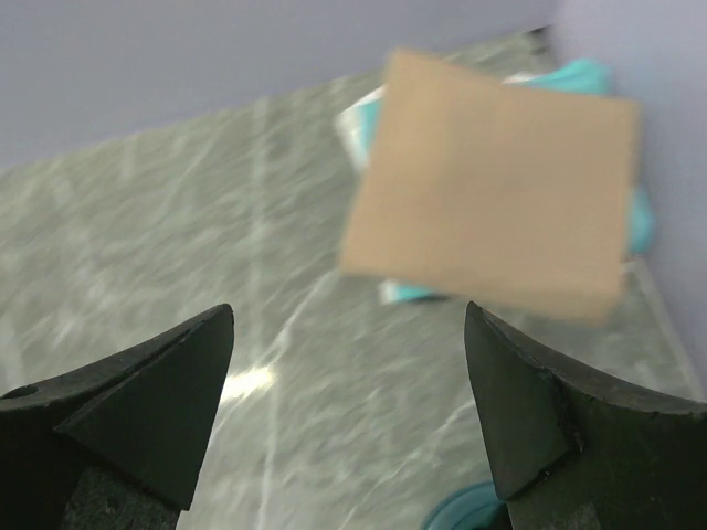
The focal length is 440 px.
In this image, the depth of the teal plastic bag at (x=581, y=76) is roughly 16.4 inches.
